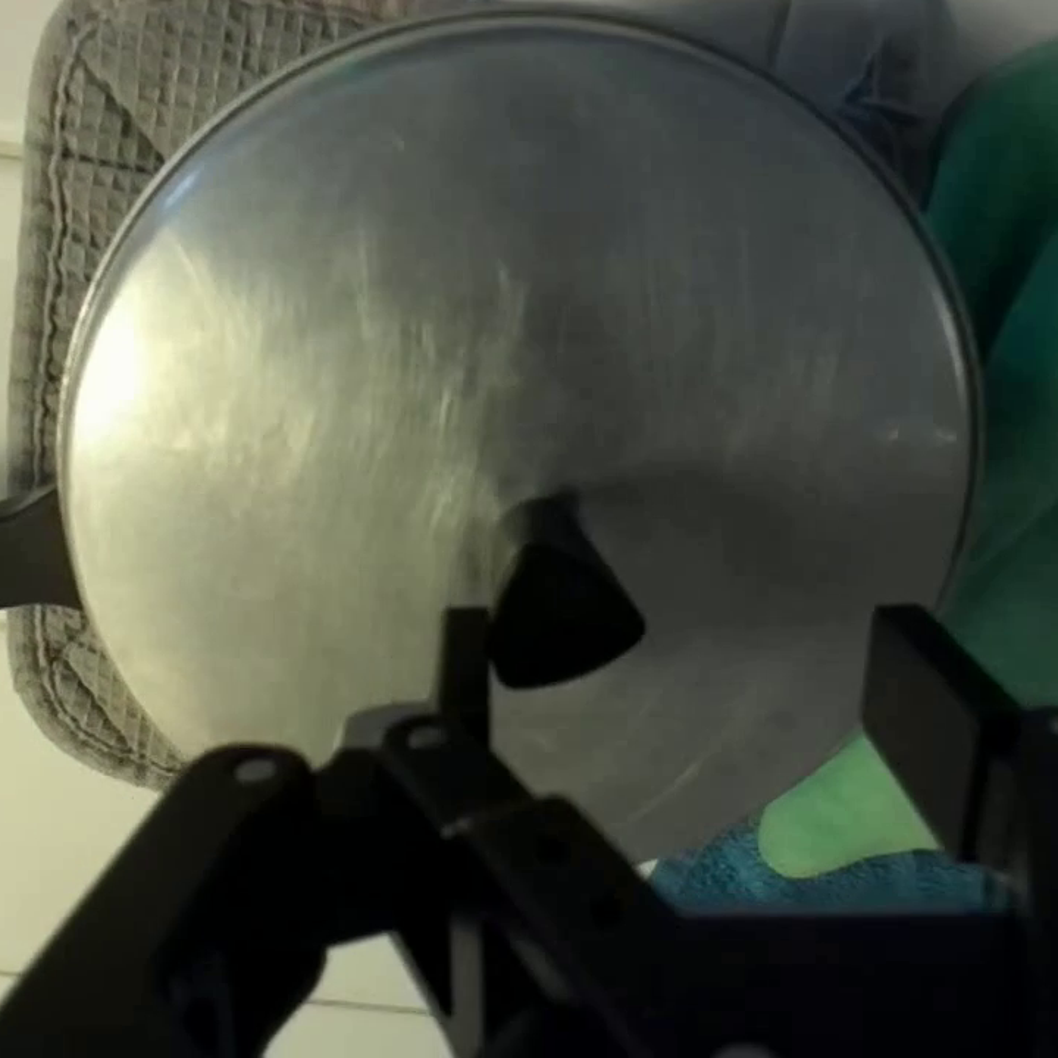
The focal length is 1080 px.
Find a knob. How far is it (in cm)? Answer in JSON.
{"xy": [563, 617], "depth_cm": 15.5}
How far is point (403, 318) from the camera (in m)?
0.17
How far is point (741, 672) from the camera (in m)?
0.20
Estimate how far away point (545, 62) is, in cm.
15.7
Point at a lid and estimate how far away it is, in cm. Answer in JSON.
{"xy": [340, 366], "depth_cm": 17.1}
